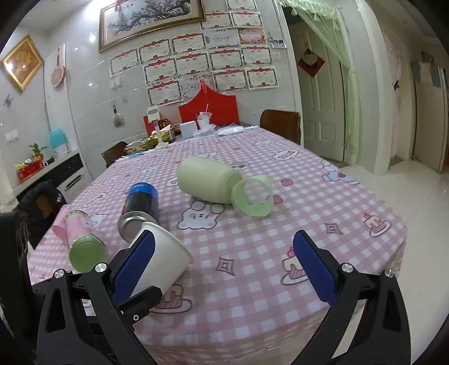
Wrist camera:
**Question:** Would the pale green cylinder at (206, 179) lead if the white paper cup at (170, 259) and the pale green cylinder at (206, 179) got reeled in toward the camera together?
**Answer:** no

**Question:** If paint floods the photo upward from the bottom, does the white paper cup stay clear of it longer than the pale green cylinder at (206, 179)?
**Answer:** no

